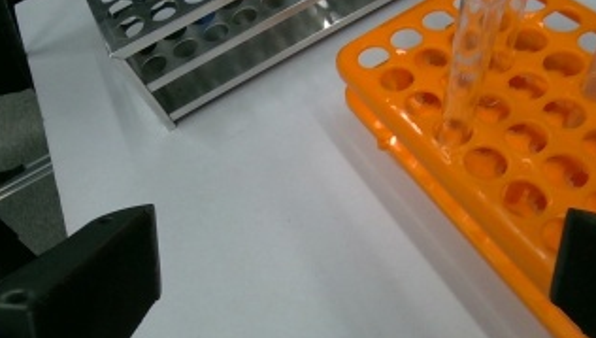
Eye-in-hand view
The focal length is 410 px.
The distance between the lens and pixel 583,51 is 19.9 centimetres.
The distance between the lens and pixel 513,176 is 17.2 centimetres.
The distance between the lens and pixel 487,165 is 18.2 centimetres.
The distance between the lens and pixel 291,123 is 28.3 centimetres.
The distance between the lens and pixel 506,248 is 16.3 centimetres.
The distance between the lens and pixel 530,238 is 15.6 centimetres.
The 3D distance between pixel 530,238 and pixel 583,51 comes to 10.8 centimetres.
